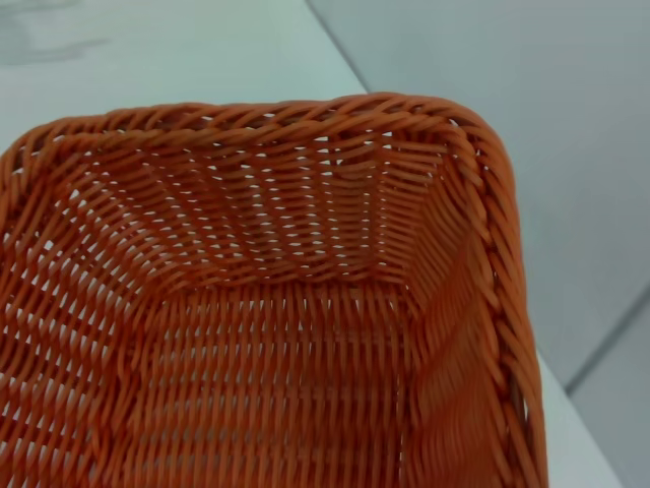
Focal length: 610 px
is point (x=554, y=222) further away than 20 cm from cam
yes
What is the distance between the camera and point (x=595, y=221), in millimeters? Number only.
308
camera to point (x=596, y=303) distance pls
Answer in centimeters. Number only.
32.1
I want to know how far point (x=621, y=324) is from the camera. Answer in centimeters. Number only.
30.9
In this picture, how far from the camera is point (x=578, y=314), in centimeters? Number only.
33.7
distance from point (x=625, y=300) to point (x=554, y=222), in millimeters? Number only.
56
